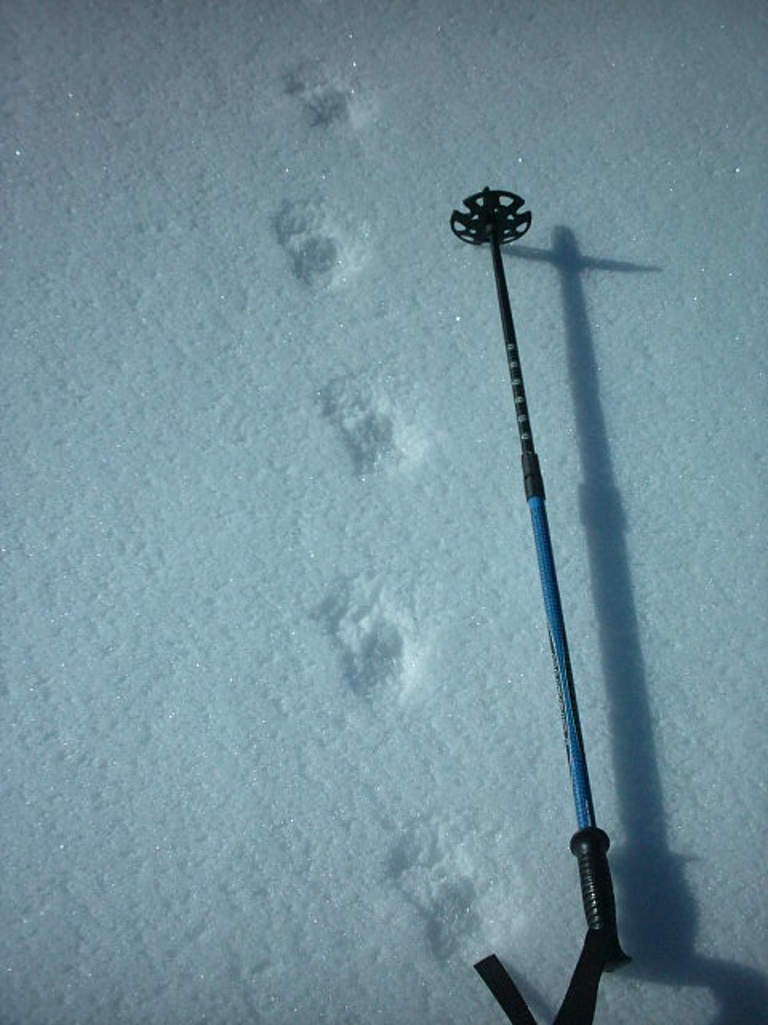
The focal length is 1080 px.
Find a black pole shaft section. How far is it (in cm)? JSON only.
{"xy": [516, 375], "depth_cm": 135.1}
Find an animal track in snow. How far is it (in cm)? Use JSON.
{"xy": [436, 889], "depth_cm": 119.2}
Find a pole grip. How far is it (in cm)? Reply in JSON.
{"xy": [599, 889], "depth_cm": 110.5}
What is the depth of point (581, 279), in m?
1.499
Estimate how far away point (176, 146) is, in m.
1.522
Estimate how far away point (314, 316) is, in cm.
144.8
